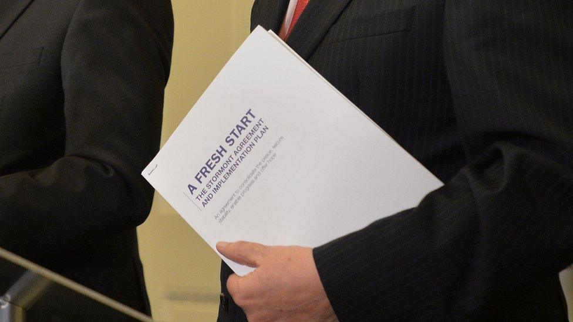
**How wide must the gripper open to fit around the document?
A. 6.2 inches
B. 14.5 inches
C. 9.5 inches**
C

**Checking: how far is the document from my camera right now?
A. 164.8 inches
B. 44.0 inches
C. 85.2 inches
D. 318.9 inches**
B

